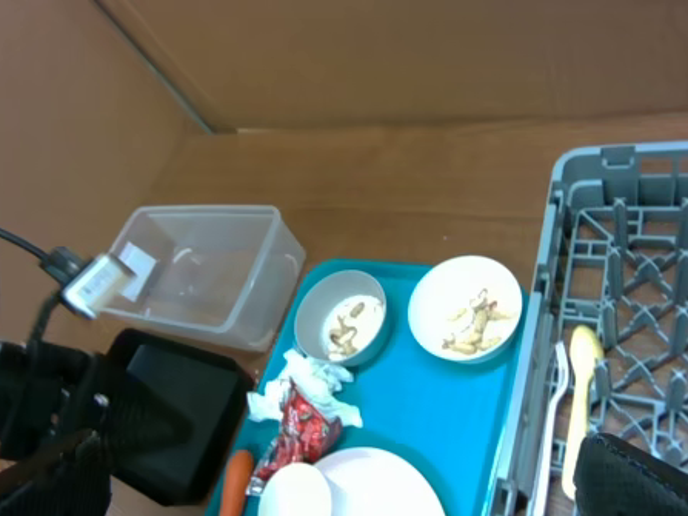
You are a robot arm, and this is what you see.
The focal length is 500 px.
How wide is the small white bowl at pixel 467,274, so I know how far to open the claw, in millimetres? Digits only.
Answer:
113
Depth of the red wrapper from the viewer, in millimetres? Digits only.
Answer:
522
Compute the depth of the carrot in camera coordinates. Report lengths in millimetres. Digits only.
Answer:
579
